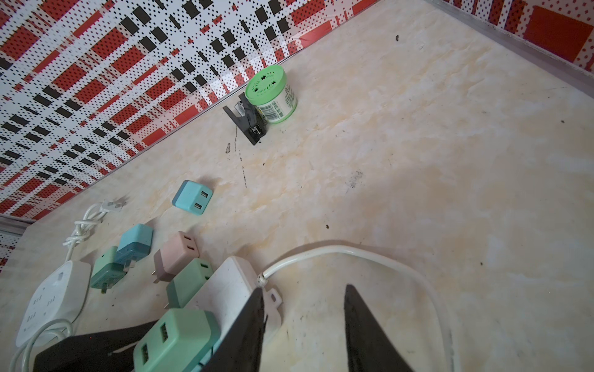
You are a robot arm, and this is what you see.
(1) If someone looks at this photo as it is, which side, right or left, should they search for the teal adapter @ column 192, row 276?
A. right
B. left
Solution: B. left
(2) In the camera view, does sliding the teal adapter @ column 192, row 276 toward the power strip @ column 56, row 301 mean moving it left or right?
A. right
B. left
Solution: B. left
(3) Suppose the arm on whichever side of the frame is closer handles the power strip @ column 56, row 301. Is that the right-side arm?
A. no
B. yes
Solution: A. no
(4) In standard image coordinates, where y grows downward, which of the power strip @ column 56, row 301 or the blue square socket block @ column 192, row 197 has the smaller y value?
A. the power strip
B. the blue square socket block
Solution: B. the blue square socket block
